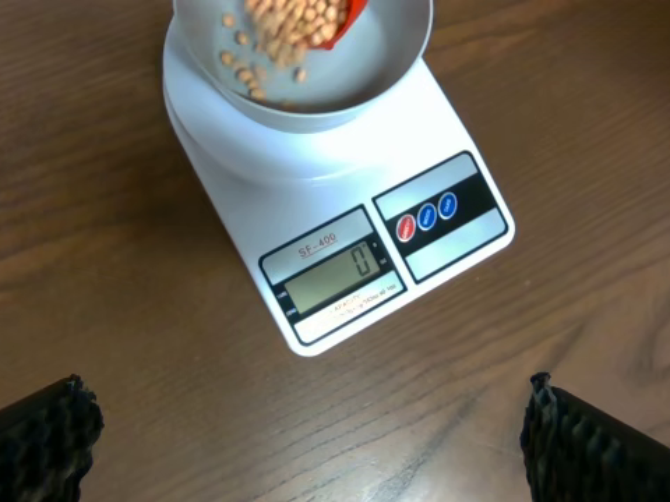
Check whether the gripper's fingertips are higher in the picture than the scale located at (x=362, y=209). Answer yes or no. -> No.
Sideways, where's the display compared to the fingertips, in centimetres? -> 2.0cm right.
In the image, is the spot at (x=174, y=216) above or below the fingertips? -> The spot at (x=174, y=216) appears above the fingertips in the image.
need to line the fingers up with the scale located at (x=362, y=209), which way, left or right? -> It's right for the scale.
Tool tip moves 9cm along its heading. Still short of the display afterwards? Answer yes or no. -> Yes.
